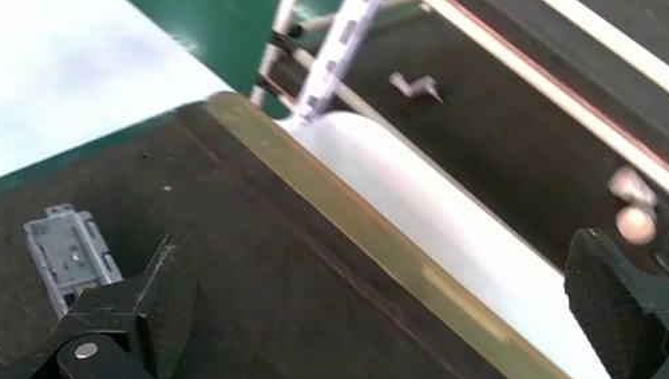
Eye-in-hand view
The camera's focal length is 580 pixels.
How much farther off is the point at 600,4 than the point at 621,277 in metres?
0.946 meters
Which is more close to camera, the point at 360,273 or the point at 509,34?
the point at 360,273
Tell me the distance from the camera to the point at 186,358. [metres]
0.330 meters
